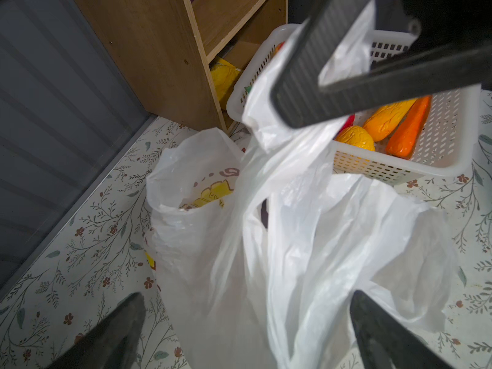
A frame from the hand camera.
**find the forward offset of the white basket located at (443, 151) from the fingertips along the gripper's axis
Give it in centimeters.**
Along where the gripper points, the separation between its tips and the white basket is 21.4 cm.

**Give the straight-line distance between the orange carrot located at (402, 141) and the tool tip. Give it in centimeters.**
The gap between the jaw tips and the orange carrot located at (402, 141) is about 38.1 cm.

**gripper has to go left to reach the white basket?**
no

